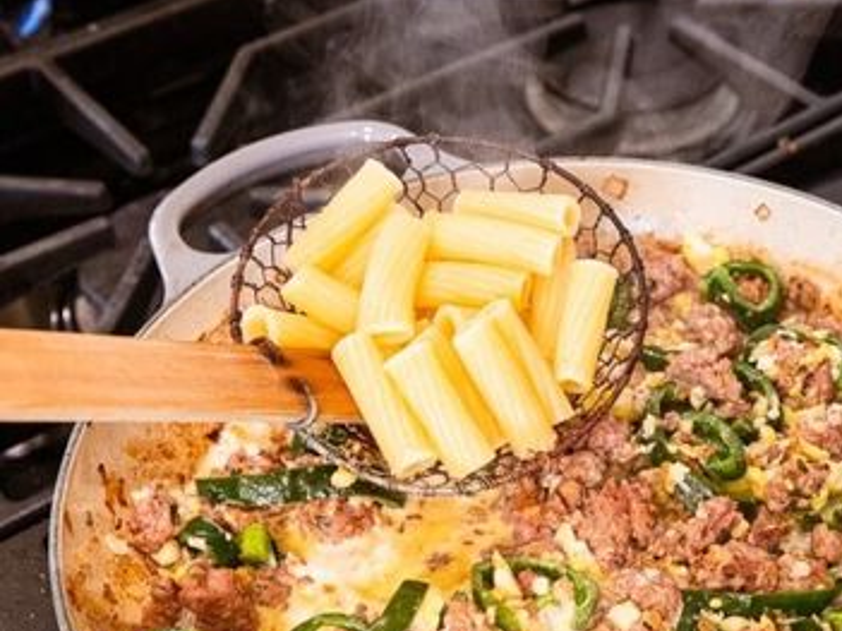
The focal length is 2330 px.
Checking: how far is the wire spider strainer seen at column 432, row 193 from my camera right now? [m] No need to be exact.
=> roughly 0.78 metres
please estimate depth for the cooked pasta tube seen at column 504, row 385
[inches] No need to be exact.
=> roughly 27 inches
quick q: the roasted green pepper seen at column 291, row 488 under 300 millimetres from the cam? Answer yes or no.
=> no
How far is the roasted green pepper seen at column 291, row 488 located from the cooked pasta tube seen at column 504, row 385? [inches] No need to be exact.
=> roughly 3 inches
